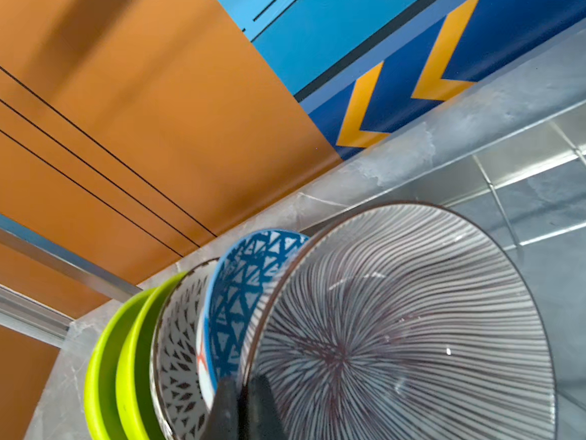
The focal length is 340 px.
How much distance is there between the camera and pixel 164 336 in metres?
0.162

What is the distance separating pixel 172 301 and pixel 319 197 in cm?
21.3

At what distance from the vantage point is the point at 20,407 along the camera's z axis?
53.2cm

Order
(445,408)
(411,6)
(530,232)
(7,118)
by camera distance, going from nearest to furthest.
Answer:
(445,408)
(530,232)
(411,6)
(7,118)

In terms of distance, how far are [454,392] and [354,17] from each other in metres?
0.266

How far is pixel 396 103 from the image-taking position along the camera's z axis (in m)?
0.349

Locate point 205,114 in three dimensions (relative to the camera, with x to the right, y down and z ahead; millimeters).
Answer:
(-94, -103, 342)

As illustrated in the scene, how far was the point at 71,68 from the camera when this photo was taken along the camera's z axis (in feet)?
0.973

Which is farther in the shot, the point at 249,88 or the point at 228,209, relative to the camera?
the point at 228,209

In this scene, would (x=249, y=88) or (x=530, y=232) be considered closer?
(x=530, y=232)

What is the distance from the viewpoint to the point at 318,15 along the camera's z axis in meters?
0.287

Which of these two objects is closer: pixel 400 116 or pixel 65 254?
pixel 65 254

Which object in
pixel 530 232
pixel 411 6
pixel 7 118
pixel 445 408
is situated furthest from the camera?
pixel 7 118

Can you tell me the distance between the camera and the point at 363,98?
0.343 meters

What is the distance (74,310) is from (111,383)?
0.534 m

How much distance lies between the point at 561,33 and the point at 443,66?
8.3 centimetres

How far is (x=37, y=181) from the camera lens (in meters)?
0.388

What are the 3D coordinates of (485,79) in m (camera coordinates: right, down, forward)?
(0.168, -0.117, 0.324)

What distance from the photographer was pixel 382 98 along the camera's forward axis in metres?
0.345

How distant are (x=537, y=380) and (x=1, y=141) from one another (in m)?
0.490

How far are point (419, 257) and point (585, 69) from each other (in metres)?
0.220

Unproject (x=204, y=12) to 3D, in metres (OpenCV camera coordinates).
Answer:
(-0.077, -0.166, 0.276)

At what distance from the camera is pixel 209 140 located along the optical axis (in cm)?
36.4
